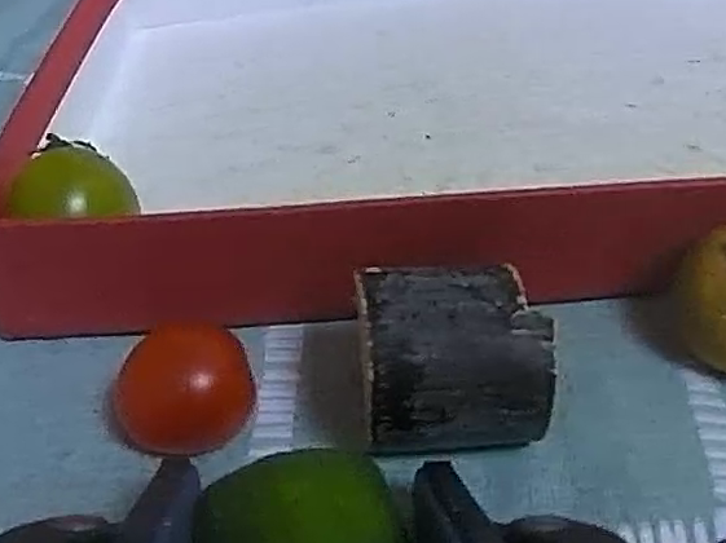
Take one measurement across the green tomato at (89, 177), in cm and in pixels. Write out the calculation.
True size ≈ 2.6 cm
Opposite edges: (17, 176), (128, 179)
Apparent size = √((128 − 17)² + (179 − 176)²) = 111 px
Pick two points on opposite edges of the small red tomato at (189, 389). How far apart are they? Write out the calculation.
True size ≈ 2.7 cm
Opposite edges: (113, 389), (254, 389)
Apparent size = 254 − 113 = 141 px
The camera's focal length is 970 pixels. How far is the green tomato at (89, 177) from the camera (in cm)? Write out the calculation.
Distance = focal length × true size ÷ apparent size = 970 × 2.6 ÷ 111 = 22.7 cm
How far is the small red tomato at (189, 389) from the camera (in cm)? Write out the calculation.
Distance = focal length × true size ÷ apparent size = 970 × 2.7 ÷ 141 = 18.6 cm
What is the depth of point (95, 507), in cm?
17.7
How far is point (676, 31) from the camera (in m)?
0.310
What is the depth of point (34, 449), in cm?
19.2
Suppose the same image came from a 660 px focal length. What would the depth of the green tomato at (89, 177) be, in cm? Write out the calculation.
Distance = focal length × true size ÷ apparent size = 660 × 2.6 ÷ 111 = 15.5 cm
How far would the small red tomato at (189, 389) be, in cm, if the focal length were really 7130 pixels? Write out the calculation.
Distance = focal length × true size ÷ apparent size = 7130 × 2.7 ÷ 141 = 136.5 cm
